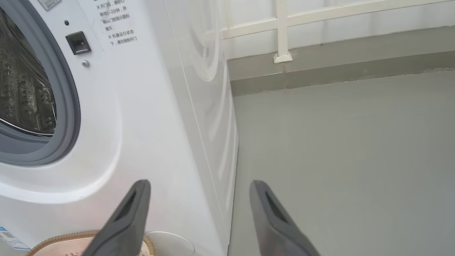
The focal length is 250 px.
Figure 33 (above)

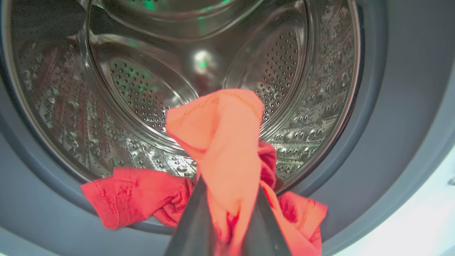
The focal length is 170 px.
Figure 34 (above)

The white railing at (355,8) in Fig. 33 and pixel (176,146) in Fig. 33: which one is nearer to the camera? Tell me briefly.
pixel (176,146) in Fig. 33
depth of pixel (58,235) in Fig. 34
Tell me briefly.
159 mm from the camera.
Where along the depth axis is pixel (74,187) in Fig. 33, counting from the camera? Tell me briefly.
About 411 mm from the camera.
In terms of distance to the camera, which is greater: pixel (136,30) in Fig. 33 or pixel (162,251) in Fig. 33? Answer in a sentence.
The farther one is pixel (162,251) in Fig. 33.
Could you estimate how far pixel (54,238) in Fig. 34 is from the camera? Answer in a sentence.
I'd say 155 mm.
